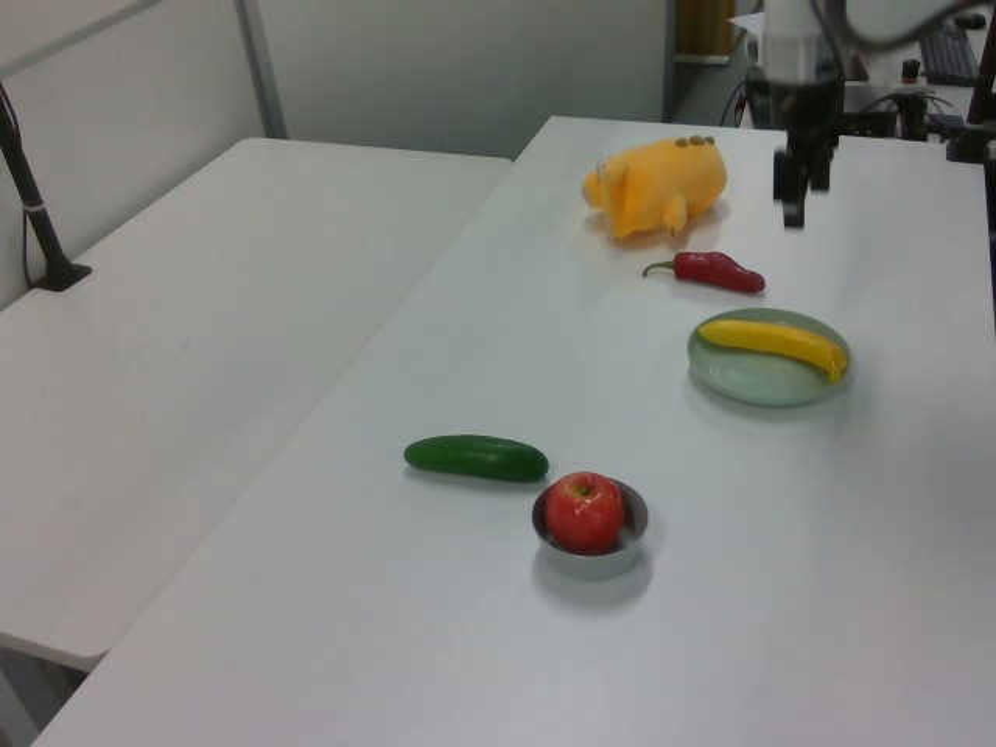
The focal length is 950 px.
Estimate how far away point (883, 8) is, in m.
0.822
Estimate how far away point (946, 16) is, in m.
0.823
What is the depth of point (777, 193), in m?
1.034
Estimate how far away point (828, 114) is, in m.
1.004
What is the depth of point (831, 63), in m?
0.966
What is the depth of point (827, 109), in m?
1.000
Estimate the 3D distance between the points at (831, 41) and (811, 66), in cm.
2.9
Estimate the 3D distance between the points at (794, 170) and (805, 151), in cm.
3.3
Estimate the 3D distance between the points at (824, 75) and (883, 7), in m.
0.150
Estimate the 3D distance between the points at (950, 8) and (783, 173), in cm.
24.2
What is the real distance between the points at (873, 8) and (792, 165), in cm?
20.8
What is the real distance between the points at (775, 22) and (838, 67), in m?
0.080
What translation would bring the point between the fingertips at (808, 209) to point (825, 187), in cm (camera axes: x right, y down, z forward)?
2.7, -2.9, 1.9
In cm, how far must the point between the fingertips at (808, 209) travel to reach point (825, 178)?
4.7
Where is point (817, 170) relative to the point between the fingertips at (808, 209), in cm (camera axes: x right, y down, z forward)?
1.5, -4.8, 1.2
